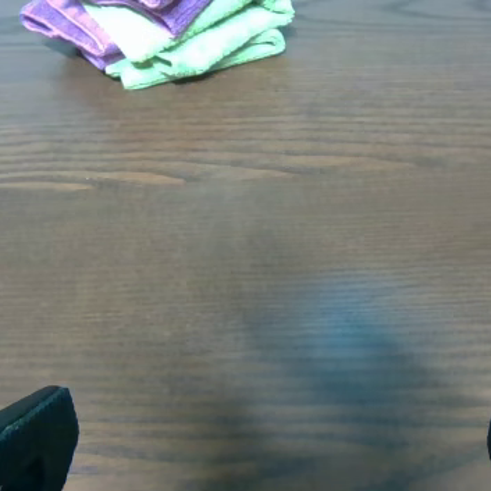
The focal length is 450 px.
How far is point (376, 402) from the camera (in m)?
0.213
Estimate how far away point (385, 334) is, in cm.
23.5
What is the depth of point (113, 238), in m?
0.279
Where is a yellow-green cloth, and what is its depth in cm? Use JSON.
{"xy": [184, 63], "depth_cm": 37.3}
